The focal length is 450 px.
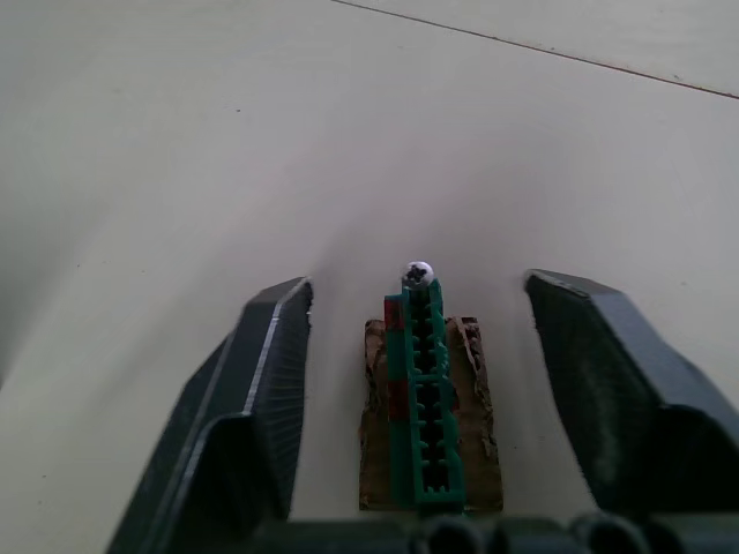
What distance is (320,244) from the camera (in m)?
0.12

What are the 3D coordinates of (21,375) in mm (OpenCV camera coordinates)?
(-83, 24, 107)

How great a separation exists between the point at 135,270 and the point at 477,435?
0.10 meters

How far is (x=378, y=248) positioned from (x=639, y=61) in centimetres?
12.0

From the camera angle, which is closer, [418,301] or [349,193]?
[418,301]

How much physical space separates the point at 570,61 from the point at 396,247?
10.1cm

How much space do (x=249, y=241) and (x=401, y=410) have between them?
0.06 meters

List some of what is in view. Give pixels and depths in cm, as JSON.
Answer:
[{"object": "connector block", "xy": [424, 403], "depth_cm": 8.6}]

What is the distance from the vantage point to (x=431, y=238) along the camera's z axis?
0.387 ft

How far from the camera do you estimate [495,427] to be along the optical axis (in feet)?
0.30

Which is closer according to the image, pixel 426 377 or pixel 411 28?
pixel 426 377

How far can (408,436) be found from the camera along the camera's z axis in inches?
3.42

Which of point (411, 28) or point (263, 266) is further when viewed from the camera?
point (411, 28)

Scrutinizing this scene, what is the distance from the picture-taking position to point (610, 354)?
0.07 meters

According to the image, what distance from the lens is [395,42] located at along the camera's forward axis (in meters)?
0.17

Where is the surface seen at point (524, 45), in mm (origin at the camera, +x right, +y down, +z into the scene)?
(57, -83, 163)

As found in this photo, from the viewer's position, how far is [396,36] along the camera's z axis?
0.559 ft

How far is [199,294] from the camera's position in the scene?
0.12 meters
